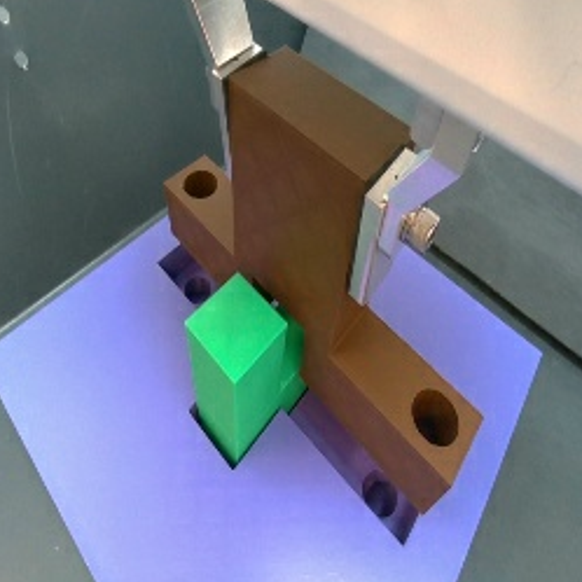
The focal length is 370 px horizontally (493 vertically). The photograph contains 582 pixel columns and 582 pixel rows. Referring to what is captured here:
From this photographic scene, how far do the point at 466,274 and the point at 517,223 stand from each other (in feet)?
0.166

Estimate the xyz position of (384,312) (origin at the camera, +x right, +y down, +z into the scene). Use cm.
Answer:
(5.8, 1.0, 23.0)

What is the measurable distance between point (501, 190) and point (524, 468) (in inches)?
6.61

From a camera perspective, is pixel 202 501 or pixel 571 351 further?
pixel 571 351

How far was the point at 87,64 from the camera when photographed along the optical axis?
25.5 cm

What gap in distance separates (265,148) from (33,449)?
0.498ft

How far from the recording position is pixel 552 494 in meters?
0.239

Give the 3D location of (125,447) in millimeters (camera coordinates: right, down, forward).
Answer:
(-80, 57, 173)

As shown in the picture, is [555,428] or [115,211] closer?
[555,428]

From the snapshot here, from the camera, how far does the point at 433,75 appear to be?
0.072m

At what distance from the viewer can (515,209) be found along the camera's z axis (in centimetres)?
30.6

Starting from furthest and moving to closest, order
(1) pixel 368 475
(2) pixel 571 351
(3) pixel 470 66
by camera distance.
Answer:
(2) pixel 571 351 > (1) pixel 368 475 > (3) pixel 470 66

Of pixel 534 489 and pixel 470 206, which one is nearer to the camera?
pixel 534 489

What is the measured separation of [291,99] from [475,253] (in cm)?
25.7

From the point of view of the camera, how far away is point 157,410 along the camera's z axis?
0.601ft

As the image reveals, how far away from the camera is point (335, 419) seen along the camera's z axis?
0.699ft

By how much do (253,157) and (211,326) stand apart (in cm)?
5.3

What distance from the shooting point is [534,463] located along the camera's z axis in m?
0.249

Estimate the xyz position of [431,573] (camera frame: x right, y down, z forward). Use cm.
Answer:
(6.2, 9.3, 16.0)

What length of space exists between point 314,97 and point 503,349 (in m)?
0.176

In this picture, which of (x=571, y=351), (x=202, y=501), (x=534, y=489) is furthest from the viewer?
(x=571, y=351)

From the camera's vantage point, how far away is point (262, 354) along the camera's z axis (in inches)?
5.68

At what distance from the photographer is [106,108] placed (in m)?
0.273
